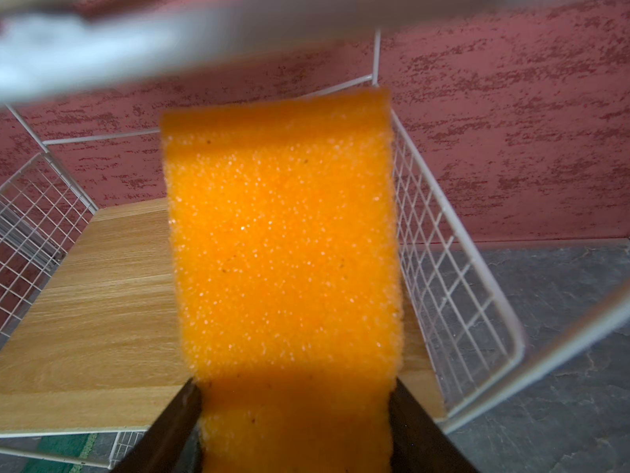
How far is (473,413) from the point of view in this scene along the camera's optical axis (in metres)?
0.113

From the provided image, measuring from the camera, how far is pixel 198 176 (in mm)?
76

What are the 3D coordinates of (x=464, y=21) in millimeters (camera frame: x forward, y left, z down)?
(278, -148, -202)

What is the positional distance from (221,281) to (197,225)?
17mm

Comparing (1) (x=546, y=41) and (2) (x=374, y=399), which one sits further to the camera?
(1) (x=546, y=41)

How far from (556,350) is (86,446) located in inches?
20.04

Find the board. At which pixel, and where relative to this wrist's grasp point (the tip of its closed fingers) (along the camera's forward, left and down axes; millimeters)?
(99, 311), offset (92, 153, 5)

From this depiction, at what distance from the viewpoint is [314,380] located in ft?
0.257

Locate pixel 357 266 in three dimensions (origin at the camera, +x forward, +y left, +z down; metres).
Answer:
(0.078, -0.012, 0.008)

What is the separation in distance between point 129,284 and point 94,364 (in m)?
0.057

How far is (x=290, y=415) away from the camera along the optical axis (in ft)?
0.257

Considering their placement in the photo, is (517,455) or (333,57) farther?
(517,455)

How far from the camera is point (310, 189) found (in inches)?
3.04

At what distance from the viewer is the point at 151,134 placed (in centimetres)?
37.0

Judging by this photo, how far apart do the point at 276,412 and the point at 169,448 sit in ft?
0.095

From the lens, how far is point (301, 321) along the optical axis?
0.078 m

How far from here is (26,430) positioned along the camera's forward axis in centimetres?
14.2

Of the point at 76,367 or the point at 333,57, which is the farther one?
the point at 333,57
